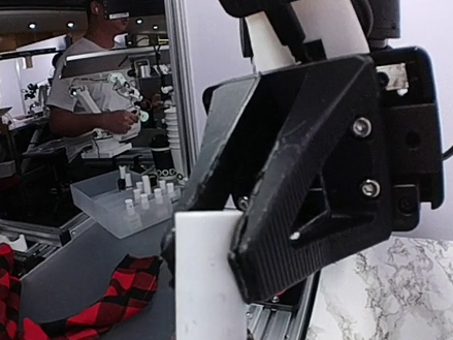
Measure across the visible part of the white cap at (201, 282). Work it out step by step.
Actual span: about 1.2 cm
Edges: (175, 282), (235, 282)
Span in pixels = 235 - 175 = 60 px
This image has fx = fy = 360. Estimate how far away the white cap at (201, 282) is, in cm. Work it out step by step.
Distance = focal length * actual span / span in pixels = 360 * 1.2 / 60 = 7.2 cm
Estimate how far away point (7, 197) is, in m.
2.518
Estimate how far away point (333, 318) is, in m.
0.443
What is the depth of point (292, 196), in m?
0.079
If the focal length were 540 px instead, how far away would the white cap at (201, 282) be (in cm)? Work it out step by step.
Distance = focal length * actual span / span in pixels = 540 * 1.2 / 60 = 10.8 cm
